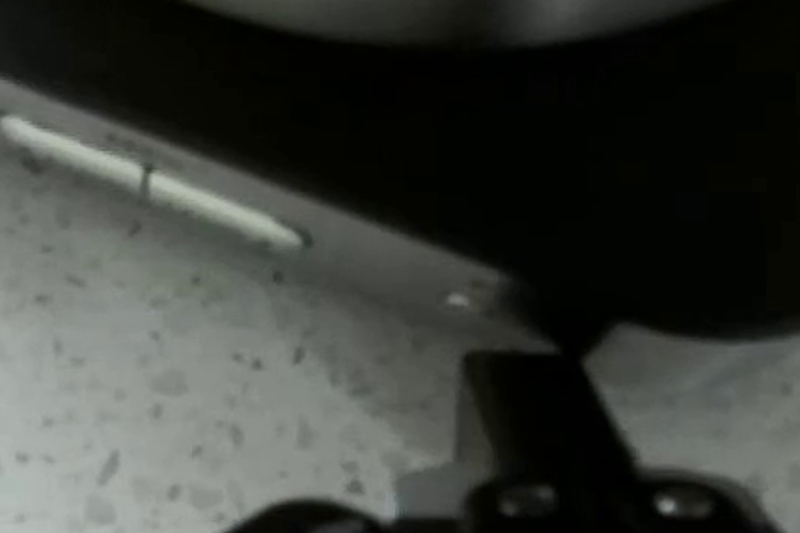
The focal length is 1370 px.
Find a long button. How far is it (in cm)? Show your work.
Location: (179, 196)
Opposite edges: (145, 183), (307, 245)
Span in pixels = sqrt((307 - 145)^2 + (245 - 183)^2) = 173 px
Actual span ≈ 2.1 cm
Distance = focal length * actual span / span in pixels = 1370 * 2.1 / 173 = 16.6 cm
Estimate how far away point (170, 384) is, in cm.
18.2
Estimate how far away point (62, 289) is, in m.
0.185
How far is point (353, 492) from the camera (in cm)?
17.9
